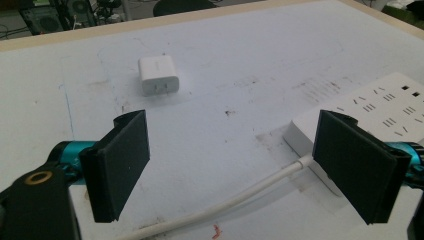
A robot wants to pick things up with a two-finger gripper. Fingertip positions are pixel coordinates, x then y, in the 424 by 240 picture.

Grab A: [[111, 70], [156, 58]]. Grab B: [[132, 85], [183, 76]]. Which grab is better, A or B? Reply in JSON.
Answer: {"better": "B", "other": "misses"}

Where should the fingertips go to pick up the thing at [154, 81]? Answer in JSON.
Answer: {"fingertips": [[132, 83], [183, 77]]}

